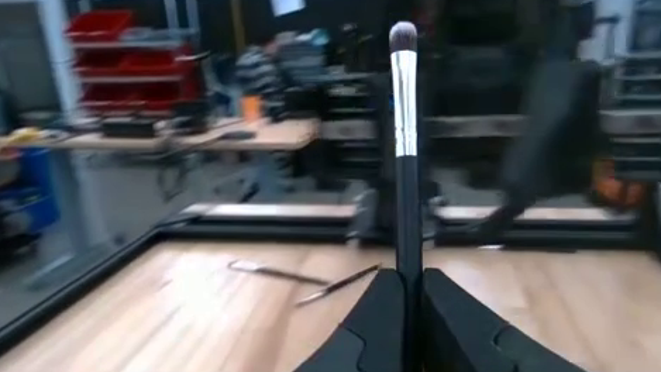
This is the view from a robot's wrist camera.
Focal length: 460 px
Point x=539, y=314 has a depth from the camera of 0.46 m.
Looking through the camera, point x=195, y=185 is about 2.20 m away.
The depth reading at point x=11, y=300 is 2.27 m.
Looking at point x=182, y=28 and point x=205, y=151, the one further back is point x=182, y=28.
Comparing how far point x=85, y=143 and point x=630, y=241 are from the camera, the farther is point x=85, y=143.
